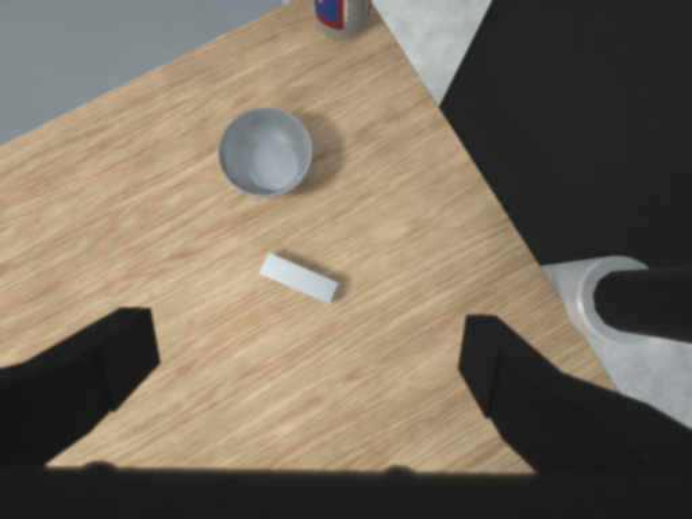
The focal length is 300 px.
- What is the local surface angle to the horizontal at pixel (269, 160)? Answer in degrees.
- 0 degrees
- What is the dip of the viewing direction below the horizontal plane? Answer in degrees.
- 84 degrees
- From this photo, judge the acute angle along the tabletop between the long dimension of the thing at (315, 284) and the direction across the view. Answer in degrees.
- 23 degrees
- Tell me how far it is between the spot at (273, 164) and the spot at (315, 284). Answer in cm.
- 14 centimeters
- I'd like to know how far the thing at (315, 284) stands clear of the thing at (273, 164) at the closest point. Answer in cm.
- 5 centimeters
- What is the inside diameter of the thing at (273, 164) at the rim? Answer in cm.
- 9 centimeters
